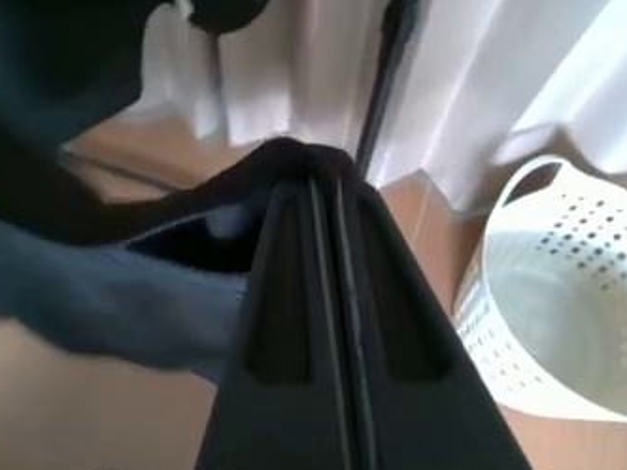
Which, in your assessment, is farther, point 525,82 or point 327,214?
point 525,82

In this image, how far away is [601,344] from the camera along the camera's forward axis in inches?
49.97

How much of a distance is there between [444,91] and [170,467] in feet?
2.81

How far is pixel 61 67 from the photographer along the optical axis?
569 millimetres

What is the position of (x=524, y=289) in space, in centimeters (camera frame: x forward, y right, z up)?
(132.1, 43.8, -11.4)

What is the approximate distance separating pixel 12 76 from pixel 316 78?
2.016 feet

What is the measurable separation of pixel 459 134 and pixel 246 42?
1.465 feet

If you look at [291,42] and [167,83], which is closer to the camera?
[291,42]

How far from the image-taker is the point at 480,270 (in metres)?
1.04

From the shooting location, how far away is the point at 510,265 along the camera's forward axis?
130.4 cm

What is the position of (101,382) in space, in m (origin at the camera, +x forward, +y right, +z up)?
(1.189, -0.419, -0.289)

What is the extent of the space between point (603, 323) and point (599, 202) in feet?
0.96

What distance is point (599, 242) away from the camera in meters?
1.20

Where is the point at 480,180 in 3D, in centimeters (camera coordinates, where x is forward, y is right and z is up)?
(123.1, 32.6, 10.9)

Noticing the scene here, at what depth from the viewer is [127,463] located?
1.14 meters

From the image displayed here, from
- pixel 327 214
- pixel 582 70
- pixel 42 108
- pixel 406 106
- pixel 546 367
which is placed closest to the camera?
pixel 327 214

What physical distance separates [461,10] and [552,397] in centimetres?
62.0

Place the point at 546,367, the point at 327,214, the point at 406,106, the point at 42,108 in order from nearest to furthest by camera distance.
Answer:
the point at 327,214 → the point at 42,108 → the point at 406,106 → the point at 546,367

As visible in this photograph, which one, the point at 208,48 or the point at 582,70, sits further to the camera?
the point at 208,48

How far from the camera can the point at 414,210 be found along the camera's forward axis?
4.522 ft

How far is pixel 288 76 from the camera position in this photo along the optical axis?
3.940ft

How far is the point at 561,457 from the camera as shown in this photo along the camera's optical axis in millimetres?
1221

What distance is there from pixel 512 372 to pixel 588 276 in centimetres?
34.9
